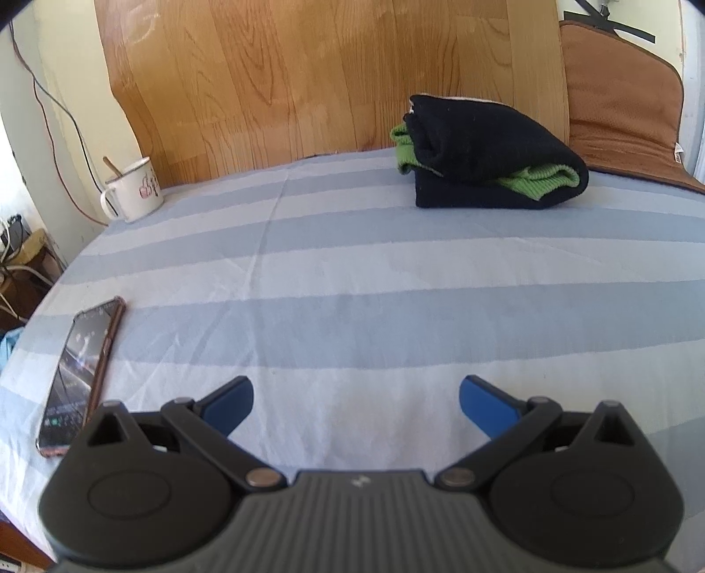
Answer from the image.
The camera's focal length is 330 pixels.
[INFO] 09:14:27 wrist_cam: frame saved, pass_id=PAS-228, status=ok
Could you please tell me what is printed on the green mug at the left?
The mug is white, with reddish markings.
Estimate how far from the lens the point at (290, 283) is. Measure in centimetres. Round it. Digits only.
24
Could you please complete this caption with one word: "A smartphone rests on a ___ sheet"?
Striped
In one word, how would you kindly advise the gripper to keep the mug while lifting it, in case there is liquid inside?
Upright
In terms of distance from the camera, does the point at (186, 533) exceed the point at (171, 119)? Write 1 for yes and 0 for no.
0
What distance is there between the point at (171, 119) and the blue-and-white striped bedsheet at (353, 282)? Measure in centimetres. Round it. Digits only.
47
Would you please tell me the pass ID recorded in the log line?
It is PAS-228.
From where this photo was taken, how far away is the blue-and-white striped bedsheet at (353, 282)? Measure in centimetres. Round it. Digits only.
23
